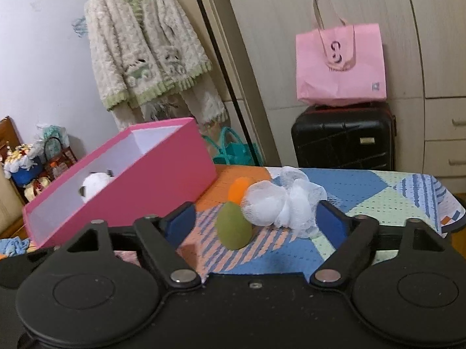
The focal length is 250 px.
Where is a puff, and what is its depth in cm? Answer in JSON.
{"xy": [282, 205], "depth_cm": 24.0}
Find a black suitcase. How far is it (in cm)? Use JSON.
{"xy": [341, 139], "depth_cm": 75.9}
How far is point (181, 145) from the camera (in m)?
0.34
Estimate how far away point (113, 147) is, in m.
0.43
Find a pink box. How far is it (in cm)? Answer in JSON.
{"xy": [154, 172], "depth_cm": 29.5}
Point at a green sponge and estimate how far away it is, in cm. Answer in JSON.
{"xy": [233, 228], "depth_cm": 24.8}
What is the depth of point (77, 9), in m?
1.10
